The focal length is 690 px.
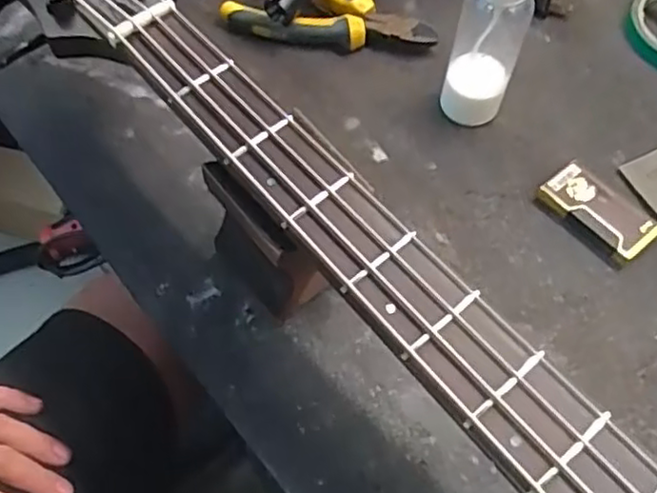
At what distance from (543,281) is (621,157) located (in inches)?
4.47

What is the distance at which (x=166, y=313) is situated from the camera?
402mm

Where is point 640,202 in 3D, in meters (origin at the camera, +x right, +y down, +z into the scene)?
(0.198, -0.028, 0.438)

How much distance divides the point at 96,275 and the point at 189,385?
1.533 feet

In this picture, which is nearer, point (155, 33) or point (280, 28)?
point (155, 33)

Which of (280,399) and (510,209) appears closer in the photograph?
(280,399)

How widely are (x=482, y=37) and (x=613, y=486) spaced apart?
28.2cm

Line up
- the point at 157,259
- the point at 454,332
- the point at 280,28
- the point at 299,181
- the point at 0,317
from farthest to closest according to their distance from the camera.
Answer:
the point at 0,317, the point at 280,28, the point at 157,259, the point at 299,181, the point at 454,332

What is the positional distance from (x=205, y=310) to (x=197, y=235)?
0.05 m

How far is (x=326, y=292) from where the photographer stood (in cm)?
40.3

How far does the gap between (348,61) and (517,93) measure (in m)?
0.12

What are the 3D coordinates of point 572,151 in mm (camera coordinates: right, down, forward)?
(161, -63, 457)

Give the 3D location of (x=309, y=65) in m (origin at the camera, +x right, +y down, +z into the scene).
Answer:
(-0.014, -0.132, 0.500)

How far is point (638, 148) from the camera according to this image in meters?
0.46

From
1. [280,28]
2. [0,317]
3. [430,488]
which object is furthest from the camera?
[0,317]

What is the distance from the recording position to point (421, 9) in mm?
539

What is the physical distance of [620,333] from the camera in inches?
15.60

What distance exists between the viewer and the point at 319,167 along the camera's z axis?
32.1 cm

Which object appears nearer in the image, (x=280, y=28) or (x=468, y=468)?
(x=468, y=468)

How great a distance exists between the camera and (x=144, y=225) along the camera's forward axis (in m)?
0.43

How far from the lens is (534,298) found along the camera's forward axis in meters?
0.41

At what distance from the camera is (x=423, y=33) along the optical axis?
0.49 meters

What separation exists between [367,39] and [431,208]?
0.14 m
